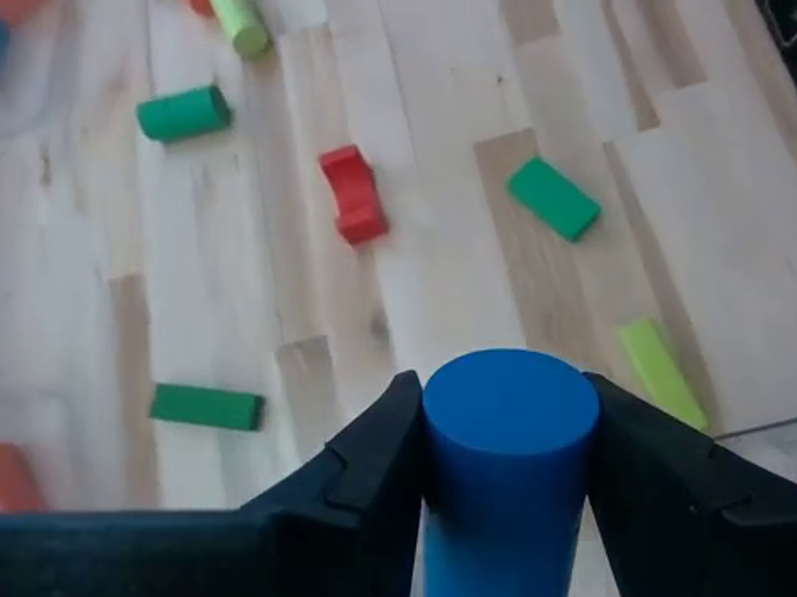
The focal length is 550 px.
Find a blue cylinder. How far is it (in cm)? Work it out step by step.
Location: (513, 408)
Opposite edges: (432, 479), (584, 479)
Apparent span = 584 - 432 = 152 px
Actual span ≈ 2.5 cm
Distance = focal length * actual span / apparent span = 550 * 2.5 / 152 = 9.0 cm
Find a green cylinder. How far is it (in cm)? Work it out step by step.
Location: (185, 115)
Opposite edges: (141, 125), (226, 104)
Apparent span = sqrt((226 - 141)^2 + (125 - 104)^2) = 88 px
Actual span ≈ 6.5 cm
Distance = focal length * actual span / apparent span = 550 * 6.5 / 88 = 40.6 cm
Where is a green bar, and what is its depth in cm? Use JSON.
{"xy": [185, 405], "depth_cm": 36.6}
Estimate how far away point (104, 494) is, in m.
0.372
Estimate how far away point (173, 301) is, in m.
0.402
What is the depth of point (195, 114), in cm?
41.3
